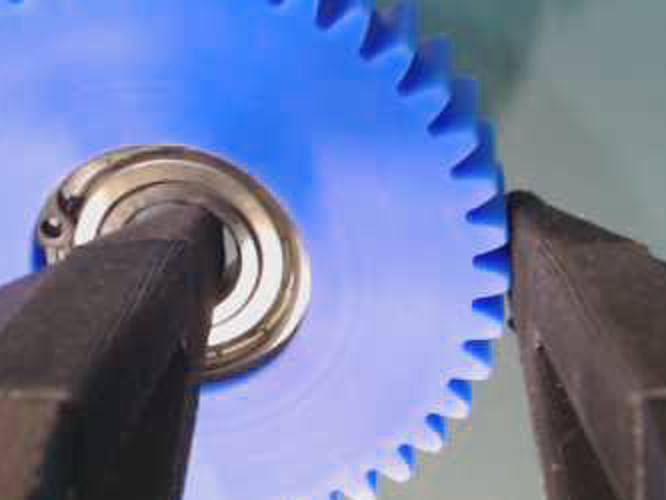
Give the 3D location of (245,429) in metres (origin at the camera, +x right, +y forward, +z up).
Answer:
(-0.011, 0.164, -0.022)

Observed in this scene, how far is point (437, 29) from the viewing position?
0.202 meters

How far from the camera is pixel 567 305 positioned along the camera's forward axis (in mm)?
120

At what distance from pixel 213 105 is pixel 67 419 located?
2.30 inches

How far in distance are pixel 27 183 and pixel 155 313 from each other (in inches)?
1.58

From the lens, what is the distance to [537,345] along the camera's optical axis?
0.136 meters

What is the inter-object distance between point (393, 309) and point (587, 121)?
0.069 m

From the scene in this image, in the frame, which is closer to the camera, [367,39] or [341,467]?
[367,39]

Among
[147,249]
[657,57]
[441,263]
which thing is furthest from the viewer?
[657,57]

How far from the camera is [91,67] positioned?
144 millimetres

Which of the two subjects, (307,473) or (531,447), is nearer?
(307,473)

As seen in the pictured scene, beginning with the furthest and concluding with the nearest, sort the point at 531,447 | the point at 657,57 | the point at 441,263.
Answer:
the point at 531,447
the point at 657,57
the point at 441,263

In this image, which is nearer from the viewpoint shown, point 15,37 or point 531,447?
point 15,37

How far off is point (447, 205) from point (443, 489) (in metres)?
0.108

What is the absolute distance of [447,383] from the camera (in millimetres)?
160

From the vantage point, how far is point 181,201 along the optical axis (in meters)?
0.150

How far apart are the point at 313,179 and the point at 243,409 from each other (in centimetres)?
3.3

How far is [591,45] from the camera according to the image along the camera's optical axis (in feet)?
0.666

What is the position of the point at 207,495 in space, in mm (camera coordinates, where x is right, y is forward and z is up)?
(-16, 170, -32)

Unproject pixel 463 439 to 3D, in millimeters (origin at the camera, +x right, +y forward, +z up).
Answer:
(24, 238, -34)

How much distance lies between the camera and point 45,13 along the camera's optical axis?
0.141m

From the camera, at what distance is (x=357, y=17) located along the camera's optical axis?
139 millimetres
